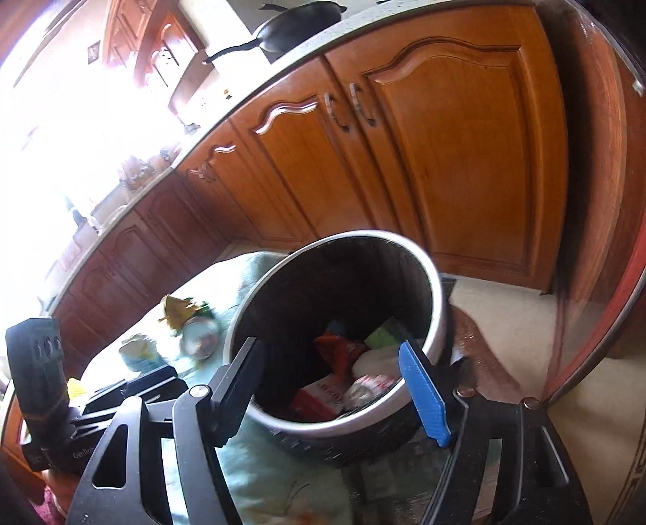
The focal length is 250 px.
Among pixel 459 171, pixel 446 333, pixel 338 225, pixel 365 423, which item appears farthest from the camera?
pixel 338 225

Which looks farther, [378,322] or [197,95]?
[197,95]

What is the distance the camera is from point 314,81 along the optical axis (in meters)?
0.434

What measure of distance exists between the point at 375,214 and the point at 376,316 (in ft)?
1.485

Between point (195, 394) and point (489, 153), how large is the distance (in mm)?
538

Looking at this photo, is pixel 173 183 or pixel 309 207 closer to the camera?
pixel 309 207

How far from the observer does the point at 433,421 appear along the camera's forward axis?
0.226ft

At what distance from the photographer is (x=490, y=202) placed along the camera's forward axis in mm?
443

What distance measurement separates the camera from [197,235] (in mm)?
1441

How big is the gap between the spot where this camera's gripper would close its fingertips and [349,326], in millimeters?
191

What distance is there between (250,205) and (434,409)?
44.15 inches

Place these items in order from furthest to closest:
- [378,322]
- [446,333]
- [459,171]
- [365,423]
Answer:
1. [459,171]
2. [378,322]
3. [446,333]
4. [365,423]

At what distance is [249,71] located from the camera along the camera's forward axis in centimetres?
76.0

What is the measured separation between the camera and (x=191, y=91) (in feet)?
4.005

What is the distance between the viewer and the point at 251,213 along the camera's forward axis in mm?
1111

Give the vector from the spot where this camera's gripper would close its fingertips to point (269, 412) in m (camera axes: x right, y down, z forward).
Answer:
(-0.048, 0.072, 0.046)

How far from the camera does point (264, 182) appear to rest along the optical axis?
0.865 meters

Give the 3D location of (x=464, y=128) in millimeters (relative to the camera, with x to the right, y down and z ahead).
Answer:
(258, -280, 354)

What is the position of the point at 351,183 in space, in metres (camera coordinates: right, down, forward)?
(0.066, -0.259, 0.650)

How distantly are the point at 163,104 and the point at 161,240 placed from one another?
102.6cm

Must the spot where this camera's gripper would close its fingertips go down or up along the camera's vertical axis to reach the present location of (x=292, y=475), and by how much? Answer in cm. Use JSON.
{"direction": "down", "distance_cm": 12.9}

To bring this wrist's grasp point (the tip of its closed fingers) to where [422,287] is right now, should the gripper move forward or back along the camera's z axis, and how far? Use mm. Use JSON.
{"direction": "forward", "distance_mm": 81}

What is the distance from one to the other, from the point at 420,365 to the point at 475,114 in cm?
46.1

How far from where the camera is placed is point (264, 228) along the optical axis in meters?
1.169

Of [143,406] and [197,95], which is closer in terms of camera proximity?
[143,406]

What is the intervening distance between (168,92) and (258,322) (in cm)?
176.5

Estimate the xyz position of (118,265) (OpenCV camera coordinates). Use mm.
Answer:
(-1250, -70, 1101)
